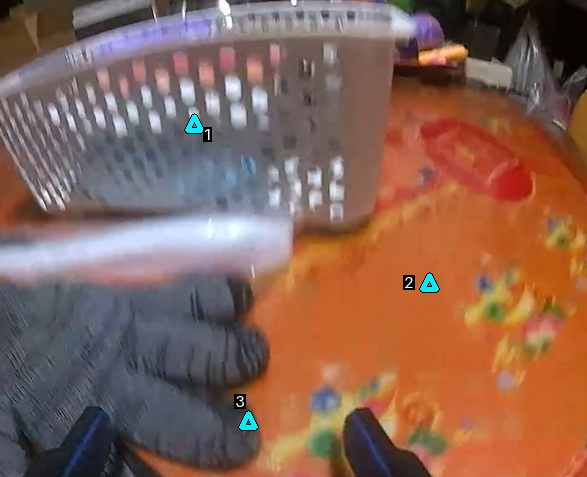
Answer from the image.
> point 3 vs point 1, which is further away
point 1
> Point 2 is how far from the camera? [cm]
19.6 centimetres
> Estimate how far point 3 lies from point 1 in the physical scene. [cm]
14.2 centimetres
